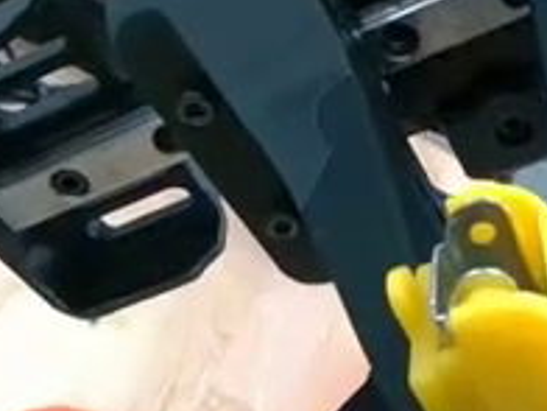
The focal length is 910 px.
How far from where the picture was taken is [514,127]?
15.4 cm

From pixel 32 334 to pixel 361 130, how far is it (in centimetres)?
32.2

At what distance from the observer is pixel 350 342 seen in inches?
19.32

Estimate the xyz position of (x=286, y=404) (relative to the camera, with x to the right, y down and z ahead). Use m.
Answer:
(0.007, 0.095, 0.434)

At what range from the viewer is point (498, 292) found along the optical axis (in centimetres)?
7.2

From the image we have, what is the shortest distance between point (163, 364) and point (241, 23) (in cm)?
32.0

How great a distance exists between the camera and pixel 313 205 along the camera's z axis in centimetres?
10.2

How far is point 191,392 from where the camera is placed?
41.4 cm

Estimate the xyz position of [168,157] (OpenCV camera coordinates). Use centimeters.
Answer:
(-1.7, -0.8, 15.9)

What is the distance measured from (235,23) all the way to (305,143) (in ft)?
0.071

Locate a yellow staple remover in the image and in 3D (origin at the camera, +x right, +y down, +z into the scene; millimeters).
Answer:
(528, 398), at (21, 16, 71)

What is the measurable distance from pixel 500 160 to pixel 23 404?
0.272 meters

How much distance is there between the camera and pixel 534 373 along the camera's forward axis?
0.230ft

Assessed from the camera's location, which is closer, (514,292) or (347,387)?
(514,292)

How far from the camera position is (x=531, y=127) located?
0.151 meters

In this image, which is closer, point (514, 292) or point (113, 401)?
point (514, 292)

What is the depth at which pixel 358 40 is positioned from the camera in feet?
0.441
